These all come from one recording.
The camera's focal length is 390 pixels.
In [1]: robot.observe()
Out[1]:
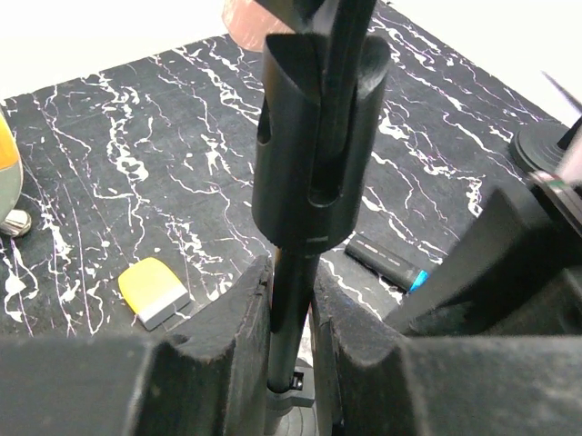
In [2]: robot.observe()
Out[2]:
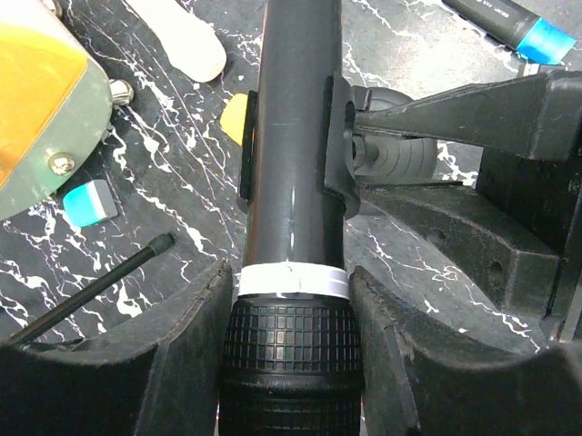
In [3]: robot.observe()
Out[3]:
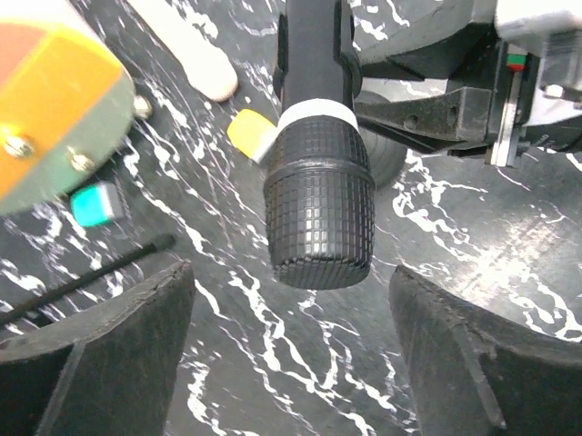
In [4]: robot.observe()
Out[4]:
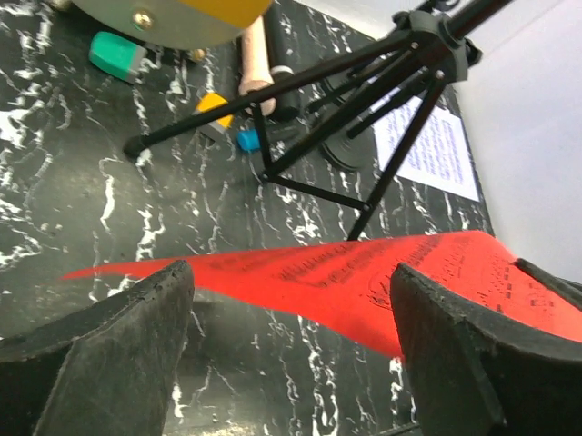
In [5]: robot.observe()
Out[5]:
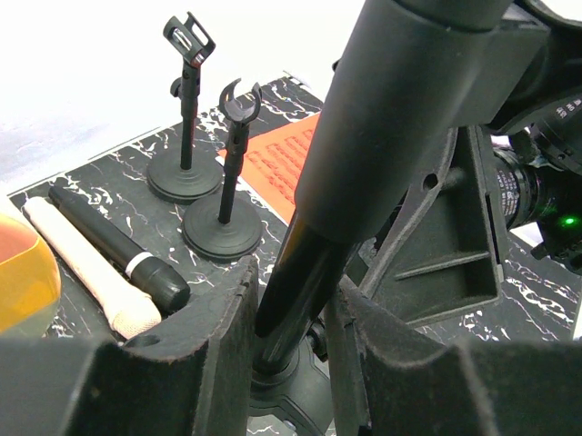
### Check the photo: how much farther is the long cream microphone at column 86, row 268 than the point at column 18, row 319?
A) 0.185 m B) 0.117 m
B

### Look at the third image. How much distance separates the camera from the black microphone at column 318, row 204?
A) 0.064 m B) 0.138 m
B

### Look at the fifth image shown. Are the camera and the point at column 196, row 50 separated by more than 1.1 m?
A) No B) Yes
A

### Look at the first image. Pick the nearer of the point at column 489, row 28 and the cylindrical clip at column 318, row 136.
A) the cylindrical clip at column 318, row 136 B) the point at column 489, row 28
A

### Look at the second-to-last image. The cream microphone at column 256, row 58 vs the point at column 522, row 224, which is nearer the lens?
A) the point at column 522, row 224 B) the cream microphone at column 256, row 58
B

